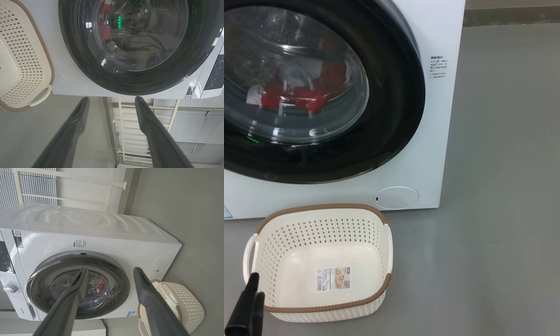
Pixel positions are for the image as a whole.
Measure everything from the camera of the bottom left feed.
- what depth is the point at [114, 178] at
A rough figure will do.
- 1.22 m
- how far away is the dial near [10, 288] from the point at [103, 323]
A rough figure will do.
- 1.71 m
- Q: distance between the point at [190, 296] and the point at [114, 178]? A rough figure will do.
- 1.24 m
